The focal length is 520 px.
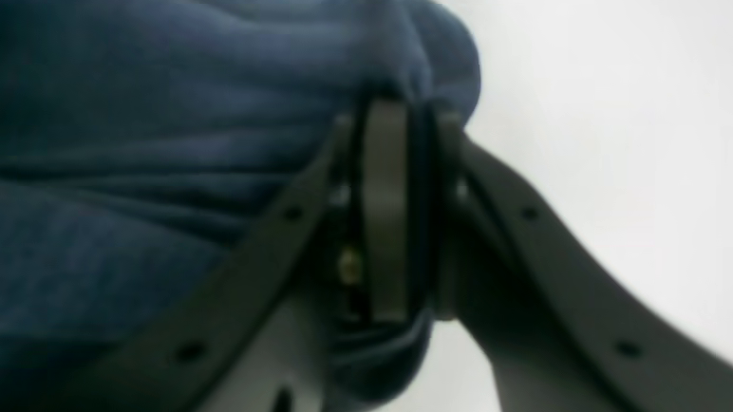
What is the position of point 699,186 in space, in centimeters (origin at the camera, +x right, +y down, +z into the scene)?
(16.0, -0.9, 23.7)

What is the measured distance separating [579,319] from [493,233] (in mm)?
23

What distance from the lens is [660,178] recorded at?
23.7cm

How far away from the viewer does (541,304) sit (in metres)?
0.065

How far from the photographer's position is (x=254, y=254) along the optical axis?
0.258 feet

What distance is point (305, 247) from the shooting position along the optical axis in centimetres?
8.0

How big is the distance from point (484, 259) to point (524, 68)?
18.7 cm

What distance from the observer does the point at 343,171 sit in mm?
97

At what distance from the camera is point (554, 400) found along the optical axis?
6.6 centimetres

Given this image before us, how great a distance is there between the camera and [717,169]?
9.44 inches

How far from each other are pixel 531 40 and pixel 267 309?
0.223m

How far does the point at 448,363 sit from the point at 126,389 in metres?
0.177

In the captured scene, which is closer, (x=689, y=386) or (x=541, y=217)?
(x=689, y=386)

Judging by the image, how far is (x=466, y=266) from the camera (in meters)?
0.093

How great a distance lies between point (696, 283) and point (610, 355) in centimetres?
21.4

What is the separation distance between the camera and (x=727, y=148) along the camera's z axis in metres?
0.242

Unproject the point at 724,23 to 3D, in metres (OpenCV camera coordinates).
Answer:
(0.191, -0.097, 0.253)

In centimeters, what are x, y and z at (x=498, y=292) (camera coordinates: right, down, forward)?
(2.0, 1.3, 8.0)
